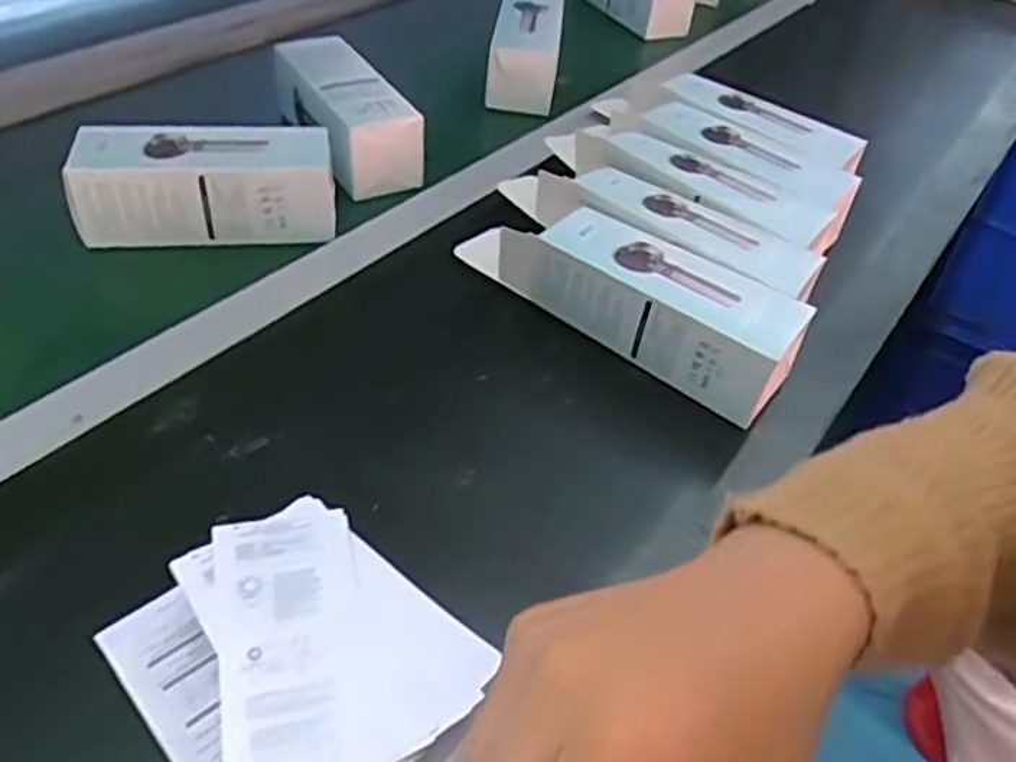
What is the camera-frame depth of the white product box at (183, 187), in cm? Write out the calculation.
Edge pixels: (64, 187), (334, 187)
Physical span parallel to the image plane ≈ 18.2 cm
Span in pixels = 334 − 64 = 270 px
Focal length ≈ 830 px
Distance from the camera = focal length × physical span / span in pixels = 830 × 18.2 / 270 = 55.9 cm
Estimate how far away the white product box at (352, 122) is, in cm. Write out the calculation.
Edge pixels: (287, 41), (410, 190)
Physical span parallel to the image plane ≈ 15.1 cm
Span in pixels = √((410 − 287)² + (190 − 41)²) = 193 px
Distance from the camera = focal length × physical span / span in pixels = 830 × 15.1 / 193 = 64.9 cm
